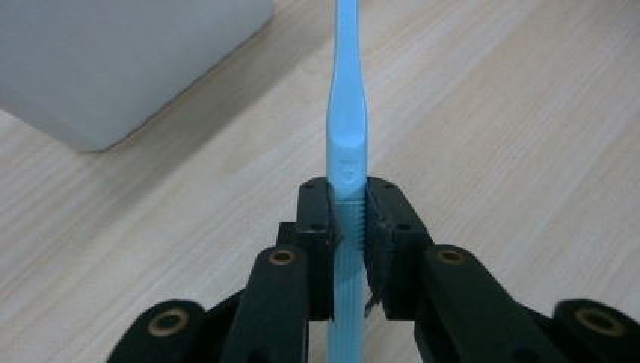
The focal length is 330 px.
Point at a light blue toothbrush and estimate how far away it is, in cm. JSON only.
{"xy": [347, 108], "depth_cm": 8.6}
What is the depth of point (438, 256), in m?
0.070
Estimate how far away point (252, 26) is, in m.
0.193
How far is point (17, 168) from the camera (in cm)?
17.1
